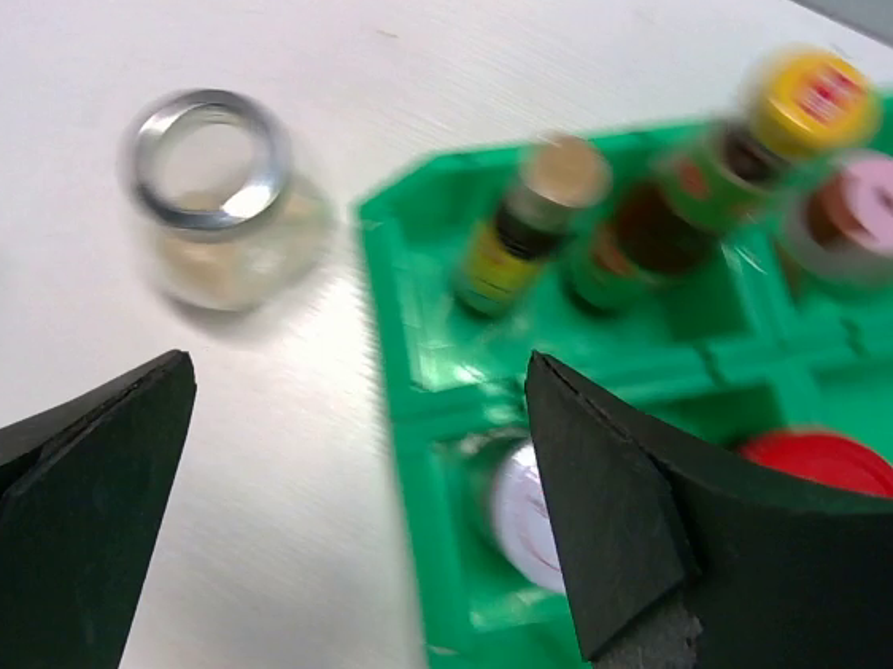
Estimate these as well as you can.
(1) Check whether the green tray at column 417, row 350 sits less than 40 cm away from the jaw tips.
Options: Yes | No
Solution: Yes
